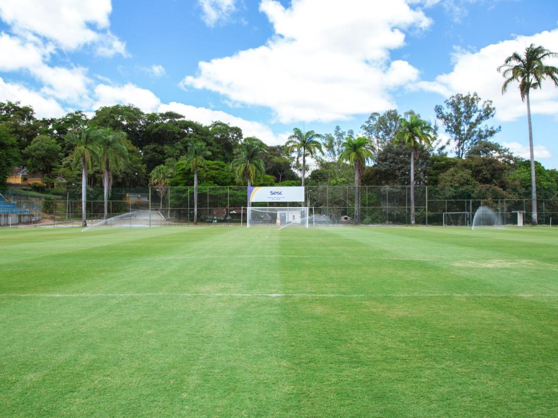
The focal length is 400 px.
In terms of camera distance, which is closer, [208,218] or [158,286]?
[158,286]

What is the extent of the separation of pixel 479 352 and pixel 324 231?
77.0 ft

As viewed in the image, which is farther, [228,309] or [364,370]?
[228,309]

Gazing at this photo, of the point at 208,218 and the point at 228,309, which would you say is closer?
the point at 228,309

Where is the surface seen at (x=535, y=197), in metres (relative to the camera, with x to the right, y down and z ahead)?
(26.09, -1.15, 41.20)

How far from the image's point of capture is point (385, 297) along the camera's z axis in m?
6.61

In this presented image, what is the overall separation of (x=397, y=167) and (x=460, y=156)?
19531 millimetres

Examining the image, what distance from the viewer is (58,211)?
48.4m

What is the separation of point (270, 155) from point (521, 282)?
62.0 m

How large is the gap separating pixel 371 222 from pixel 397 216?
2.91 meters

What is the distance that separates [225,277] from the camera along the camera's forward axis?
855 centimetres

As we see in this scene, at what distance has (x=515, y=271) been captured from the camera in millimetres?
9373

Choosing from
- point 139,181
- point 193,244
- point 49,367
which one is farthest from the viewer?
point 139,181

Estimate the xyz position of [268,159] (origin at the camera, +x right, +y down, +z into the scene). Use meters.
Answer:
(-1.89, -8.60, 69.29)

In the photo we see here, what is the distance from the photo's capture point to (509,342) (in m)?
4.39

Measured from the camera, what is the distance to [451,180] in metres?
47.6

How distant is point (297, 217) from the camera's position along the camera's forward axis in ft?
132

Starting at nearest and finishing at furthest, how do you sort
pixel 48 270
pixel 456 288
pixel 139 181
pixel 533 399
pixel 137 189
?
1. pixel 533 399
2. pixel 456 288
3. pixel 48 270
4. pixel 137 189
5. pixel 139 181

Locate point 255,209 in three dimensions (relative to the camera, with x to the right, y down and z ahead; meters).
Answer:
(-2.45, 0.10, 41.34)

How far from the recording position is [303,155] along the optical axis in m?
48.1

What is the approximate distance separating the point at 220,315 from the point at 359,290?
2830 mm

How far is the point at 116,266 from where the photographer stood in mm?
10241

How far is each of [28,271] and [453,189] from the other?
44.1 metres
